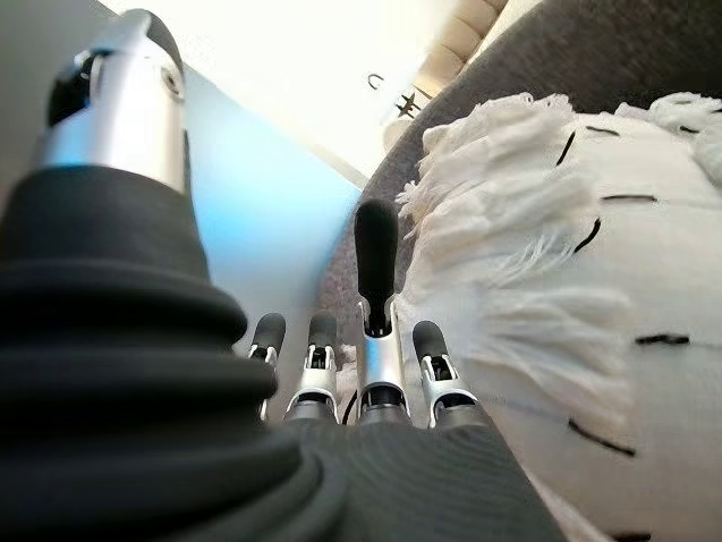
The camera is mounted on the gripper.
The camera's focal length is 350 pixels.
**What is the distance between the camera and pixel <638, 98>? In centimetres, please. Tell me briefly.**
46.4 centimeters, roughly.

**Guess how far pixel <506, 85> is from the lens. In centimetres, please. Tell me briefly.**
Approximately 50.2 centimeters.

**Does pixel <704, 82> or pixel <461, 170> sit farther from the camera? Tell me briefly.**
That would be pixel <704, 82>.

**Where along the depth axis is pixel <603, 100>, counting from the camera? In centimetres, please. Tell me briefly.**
Close to 47.6 centimeters.

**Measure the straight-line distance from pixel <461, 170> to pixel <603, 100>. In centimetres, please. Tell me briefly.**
Around 34.2 centimeters.

